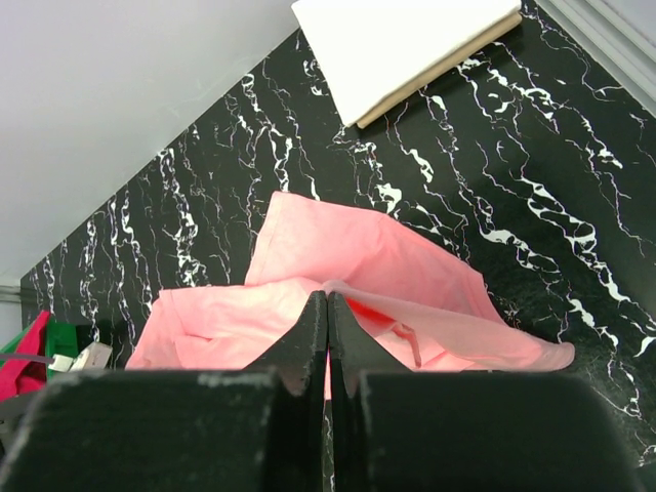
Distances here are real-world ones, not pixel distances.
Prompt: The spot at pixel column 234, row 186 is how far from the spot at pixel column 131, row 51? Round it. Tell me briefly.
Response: I'd say 24 cm.

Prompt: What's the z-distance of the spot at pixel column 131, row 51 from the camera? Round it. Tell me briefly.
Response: Roughly 58 cm.

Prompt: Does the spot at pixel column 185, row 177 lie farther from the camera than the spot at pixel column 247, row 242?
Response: yes

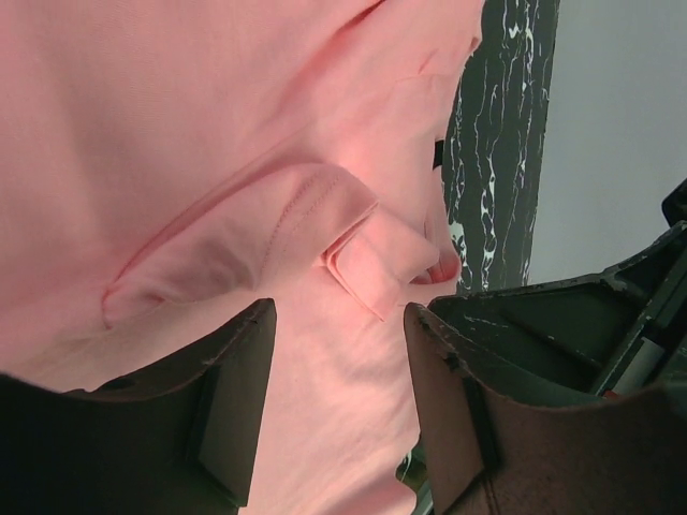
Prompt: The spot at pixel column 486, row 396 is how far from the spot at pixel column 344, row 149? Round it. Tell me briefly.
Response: I'd say 13 cm.

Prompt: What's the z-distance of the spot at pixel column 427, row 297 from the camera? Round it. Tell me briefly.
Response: Roughly 27 cm.

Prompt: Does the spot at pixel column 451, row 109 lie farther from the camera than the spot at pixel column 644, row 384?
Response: yes

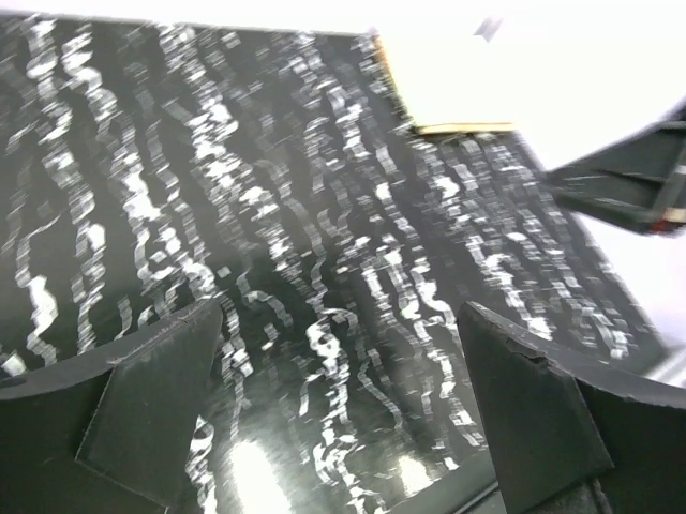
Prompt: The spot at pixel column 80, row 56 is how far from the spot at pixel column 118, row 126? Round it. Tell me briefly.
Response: I'd say 12 cm.

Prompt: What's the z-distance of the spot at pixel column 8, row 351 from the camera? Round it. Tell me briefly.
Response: Roughly 35 cm.

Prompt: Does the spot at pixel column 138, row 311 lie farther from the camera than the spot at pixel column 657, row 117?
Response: no

